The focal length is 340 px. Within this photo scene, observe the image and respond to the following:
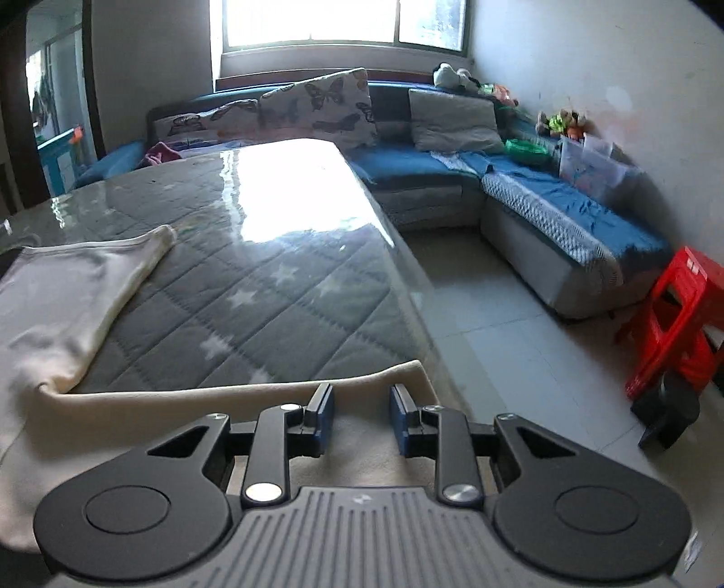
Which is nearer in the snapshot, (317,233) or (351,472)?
(351,472)

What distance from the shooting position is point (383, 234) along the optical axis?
30.9 centimetres

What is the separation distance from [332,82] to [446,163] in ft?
2.628

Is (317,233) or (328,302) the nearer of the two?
(328,302)

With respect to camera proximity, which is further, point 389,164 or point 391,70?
point 391,70

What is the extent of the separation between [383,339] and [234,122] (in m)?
1.849

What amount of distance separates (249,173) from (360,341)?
361 millimetres

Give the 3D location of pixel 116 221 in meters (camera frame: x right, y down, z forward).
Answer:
(-0.323, -0.121, 0.342)

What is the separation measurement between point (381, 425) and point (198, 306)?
16.5 cm

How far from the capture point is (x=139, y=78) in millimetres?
1321

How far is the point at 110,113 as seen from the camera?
1.380m

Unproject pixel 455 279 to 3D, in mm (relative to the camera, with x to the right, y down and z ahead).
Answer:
(405, -146, 1425)

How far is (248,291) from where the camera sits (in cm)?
24.3

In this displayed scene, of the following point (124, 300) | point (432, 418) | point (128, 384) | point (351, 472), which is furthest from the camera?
point (124, 300)

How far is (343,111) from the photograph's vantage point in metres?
1.662

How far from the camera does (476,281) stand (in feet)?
4.668

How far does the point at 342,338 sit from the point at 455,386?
7.6 centimetres

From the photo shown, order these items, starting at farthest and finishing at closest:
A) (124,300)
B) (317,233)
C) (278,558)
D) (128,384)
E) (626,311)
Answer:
1. (626,311)
2. (317,233)
3. (124,300)
4. (128,384)
5. (278,558)

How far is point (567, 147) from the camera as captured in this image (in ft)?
4.665

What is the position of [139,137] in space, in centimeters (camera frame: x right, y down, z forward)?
(-141.5, -111.4, 155.8)

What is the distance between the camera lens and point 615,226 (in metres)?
1.130

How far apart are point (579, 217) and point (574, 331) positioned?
19.08 inches

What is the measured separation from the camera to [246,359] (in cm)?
19.5
